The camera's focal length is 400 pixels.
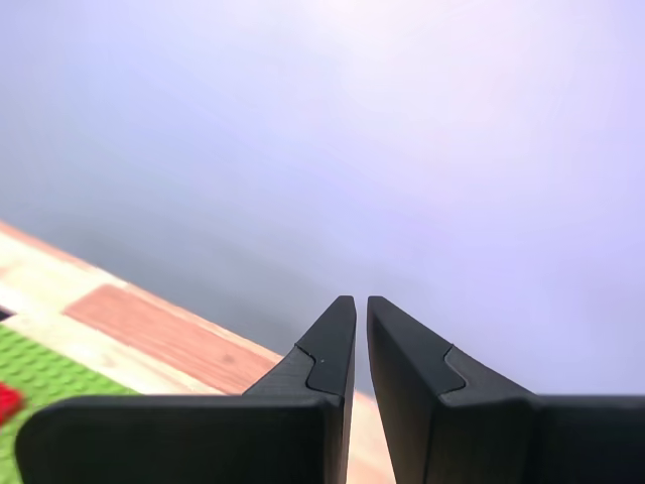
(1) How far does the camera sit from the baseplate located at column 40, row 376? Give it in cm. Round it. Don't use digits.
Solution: Forty-one centimetres
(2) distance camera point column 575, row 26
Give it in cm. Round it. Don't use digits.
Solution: Seventy-three centimetres
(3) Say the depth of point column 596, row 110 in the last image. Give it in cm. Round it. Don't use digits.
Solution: Seventy-seven centimetres
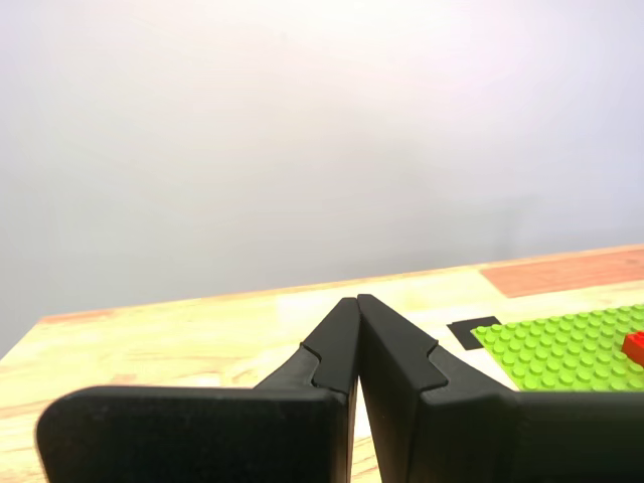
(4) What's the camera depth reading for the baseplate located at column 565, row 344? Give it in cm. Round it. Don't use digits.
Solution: Thirty-seven centimetres
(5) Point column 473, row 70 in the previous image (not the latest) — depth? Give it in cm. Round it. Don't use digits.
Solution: Eighty centimetres
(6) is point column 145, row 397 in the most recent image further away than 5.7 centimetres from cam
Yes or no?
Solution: No
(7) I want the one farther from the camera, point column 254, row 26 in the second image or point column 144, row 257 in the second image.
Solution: Point column 144, row 257 in the second image
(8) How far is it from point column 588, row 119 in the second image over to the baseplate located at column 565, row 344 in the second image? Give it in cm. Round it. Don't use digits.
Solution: Ninety-two centimetres
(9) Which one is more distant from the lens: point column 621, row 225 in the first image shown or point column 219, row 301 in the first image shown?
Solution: Point column 219, row 301 in the first image shown
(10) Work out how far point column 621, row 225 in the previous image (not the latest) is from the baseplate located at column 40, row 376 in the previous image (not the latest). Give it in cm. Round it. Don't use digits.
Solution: One hundred three centimetres
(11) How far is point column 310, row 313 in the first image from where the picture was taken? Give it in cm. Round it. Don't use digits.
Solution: One hundred sixteen centimetres
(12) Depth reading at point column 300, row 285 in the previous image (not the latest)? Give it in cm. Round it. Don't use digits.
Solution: One hundred thirteen centimetres
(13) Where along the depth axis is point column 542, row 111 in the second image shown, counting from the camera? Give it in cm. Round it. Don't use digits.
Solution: One hundred two centimetres
